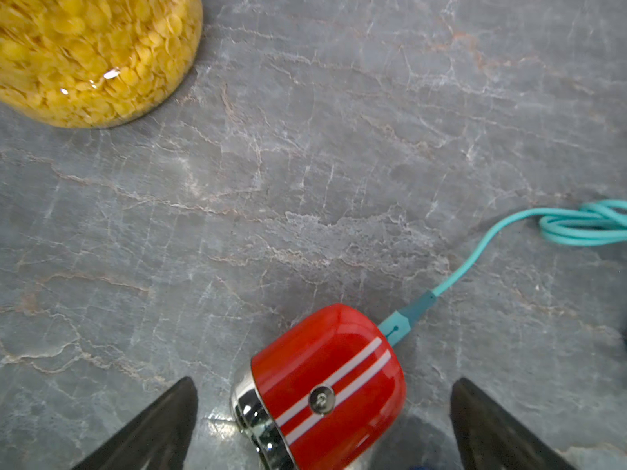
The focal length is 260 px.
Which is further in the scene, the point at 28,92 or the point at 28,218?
the point at 28,218

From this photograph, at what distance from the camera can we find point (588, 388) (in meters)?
0.126

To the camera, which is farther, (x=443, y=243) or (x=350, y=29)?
(x=350, y=29)

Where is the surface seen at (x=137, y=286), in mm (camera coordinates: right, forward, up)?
(-98, 152, -27)

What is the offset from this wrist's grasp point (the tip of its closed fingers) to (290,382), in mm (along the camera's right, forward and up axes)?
(-13, 12, -5)

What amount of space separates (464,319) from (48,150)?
0.269 meters

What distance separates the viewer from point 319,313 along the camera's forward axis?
122 mm

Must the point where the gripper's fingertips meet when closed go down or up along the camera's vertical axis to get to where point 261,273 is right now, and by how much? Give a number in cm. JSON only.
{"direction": "up", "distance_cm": 3.1}

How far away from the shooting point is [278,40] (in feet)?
0.601

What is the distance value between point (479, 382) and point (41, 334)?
23.5 cm

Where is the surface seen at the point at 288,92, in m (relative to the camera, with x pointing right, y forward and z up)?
(-0.016, 0.174, 0.088)

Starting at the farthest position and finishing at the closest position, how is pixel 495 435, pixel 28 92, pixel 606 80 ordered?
pixel 606 80 → pixel 28 92 → pixel 495 435

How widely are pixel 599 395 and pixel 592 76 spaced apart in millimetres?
180

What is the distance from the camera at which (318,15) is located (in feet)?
0.609

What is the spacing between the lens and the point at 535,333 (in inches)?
5.25

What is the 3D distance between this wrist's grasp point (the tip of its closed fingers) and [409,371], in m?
0.062

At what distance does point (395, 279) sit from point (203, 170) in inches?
5.12

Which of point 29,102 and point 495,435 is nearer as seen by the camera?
point 495,435

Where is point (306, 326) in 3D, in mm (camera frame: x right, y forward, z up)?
(-3, 119, -38)

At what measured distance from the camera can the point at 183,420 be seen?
0.287 ft

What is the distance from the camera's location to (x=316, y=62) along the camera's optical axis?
17.8 cm

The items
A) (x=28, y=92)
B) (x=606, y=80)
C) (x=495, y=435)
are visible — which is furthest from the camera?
(x=606, y=80)

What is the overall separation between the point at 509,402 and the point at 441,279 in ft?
0.210

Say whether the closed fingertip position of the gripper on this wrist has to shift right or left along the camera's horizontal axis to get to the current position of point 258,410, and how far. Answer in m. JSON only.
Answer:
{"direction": "left", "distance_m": 0.026}

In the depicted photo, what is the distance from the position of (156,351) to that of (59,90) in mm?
135

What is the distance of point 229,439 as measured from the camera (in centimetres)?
13.2

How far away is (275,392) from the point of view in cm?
10.6
